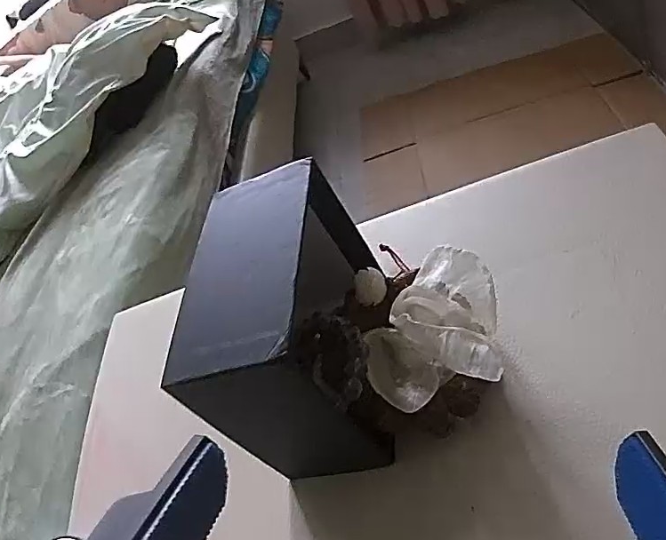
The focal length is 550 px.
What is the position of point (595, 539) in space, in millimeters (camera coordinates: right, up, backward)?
(104, -111, -186)

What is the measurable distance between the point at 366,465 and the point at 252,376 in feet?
0.304

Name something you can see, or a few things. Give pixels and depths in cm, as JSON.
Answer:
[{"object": "white bench", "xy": [595, 522], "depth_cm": 19.0}]

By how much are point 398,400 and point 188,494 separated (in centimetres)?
14.6

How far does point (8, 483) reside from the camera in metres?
0.377

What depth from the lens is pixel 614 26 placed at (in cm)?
113.6

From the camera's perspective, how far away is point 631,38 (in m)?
1.056

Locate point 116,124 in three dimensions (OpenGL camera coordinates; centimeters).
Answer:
(-33.6, 22.1, -77.4)

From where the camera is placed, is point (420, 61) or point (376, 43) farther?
point (376, 43)

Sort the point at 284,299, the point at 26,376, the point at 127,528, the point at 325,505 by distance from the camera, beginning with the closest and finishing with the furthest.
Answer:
1. the point at 127,528
2. the point at 284,299
3. the point at 325,505
4. the point at 26,376

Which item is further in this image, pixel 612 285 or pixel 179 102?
pixel 179 102

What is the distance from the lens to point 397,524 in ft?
0.761

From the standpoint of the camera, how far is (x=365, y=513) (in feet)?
0.797

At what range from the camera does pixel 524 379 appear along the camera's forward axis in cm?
25.1

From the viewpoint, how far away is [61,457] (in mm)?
375

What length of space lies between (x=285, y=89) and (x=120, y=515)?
1.329m

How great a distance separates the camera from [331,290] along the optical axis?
0.235m

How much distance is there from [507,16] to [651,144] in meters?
1.382
